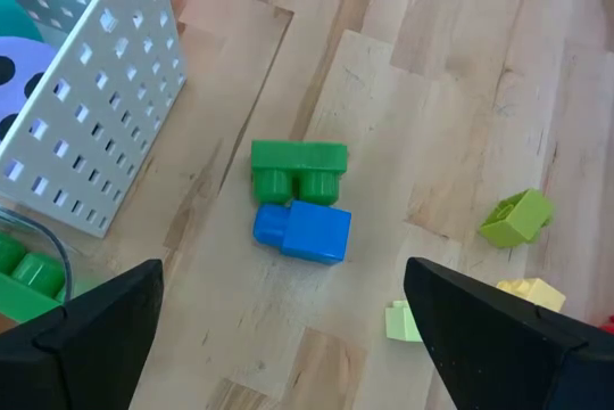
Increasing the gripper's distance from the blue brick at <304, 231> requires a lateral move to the left.
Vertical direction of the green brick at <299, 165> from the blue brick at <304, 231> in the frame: up
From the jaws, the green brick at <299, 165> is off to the right as seen in the photo.
